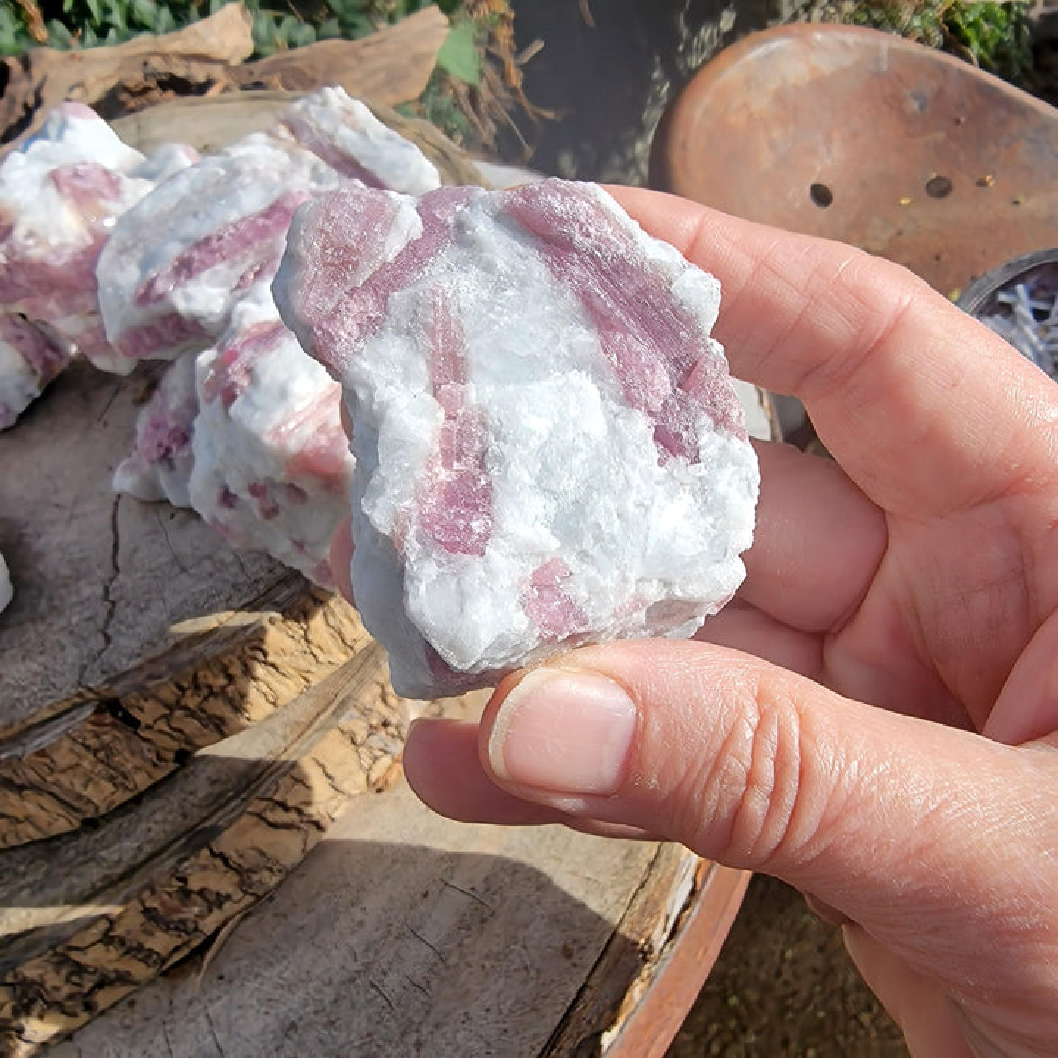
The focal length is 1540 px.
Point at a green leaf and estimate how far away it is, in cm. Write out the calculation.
Pixel: (460, 55)
Edges: (457, 25), (466, 83)
Size in pixels = √((466 − 457)² + (83 − 25)²) = 59 px
True size ≈ 1.9 cm
Distance = focal length × true size ÷ size in pixels = 1540 × 1.9 ÷ 59 = 49.6 cm
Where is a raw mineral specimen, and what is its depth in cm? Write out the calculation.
Pixel: (520, 423)
Edges: (419, 199), (617, 635)
Size in pixels = √((617 − 419)² + (635 − 199)²) = 479 px
True size ≈ 5.8 cm
Distance = focal length × true size ÷ size in pixels = 1540 × 5.8 ÷ 479 = 18.6 cm
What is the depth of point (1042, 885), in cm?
18.2
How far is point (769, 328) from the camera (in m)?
0.243
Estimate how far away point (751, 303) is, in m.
0.243
